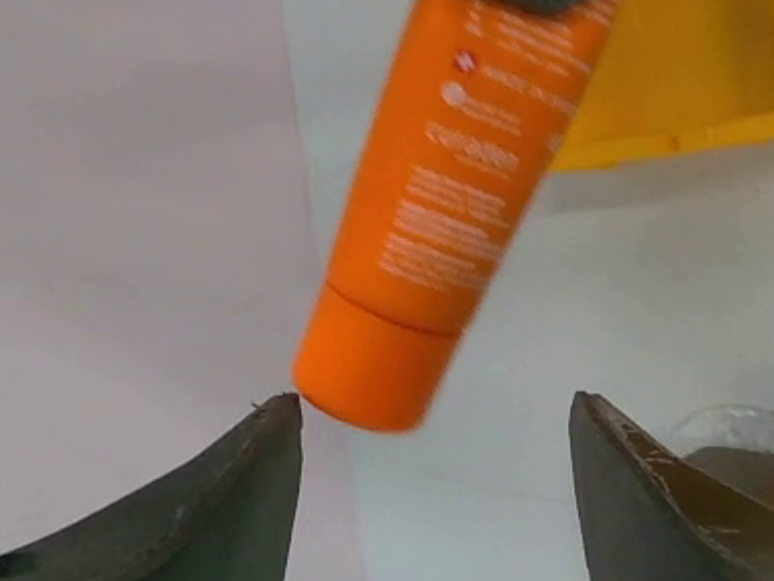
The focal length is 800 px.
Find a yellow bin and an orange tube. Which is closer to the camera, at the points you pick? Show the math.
Yellow bin: pixel (730, 49), depth ≈ 38.7 cm
Orange tube: pixel (489, 78), depth ≈ 13.2 cm
Compare the depths: 13.2 < 38.7
Closer: orange tube
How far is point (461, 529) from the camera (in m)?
0.621
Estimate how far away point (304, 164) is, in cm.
69.6
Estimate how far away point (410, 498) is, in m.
0.667
